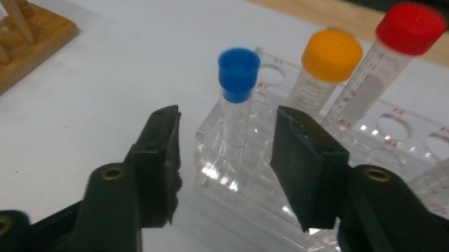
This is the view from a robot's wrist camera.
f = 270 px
Sweeping a sheet leftward across the whole view, which ends up covered last: the blue cap at 238,59 or the orange-capped tube at 332,54? the blue cap
Which direction, left or right, in the image should the blue cap at 238,59 be carried to place it onto the orange-capped tube at 332,54? right
